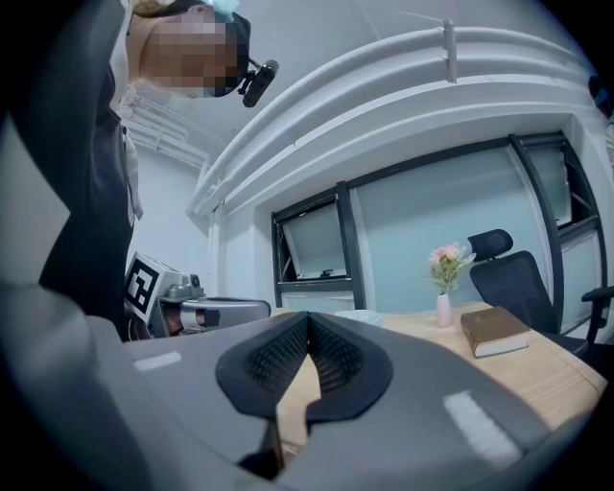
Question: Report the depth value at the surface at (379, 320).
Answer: From where the picture was taken, the surface at (379, 320) is about 24.9 centimeters away.

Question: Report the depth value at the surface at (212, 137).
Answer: From where the picture was taken, the surface at (212, 137) is about 171.2 centimeters away.

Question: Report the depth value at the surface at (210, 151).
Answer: From where the picture was taken, the surface at (210, 151) is about 189.7 centimeters away.

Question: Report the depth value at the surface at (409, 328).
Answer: From where the picture was taken, the surface at (409, 328) is about 46.7 centimeters away.

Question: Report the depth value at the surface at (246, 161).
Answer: From where the picture was taken, the surface at (246, 161) is about 113.7 centimeters away.

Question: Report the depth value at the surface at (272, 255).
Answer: From where the picture was taken, the surface at (272, 255) is about 163.3 centimeters away.

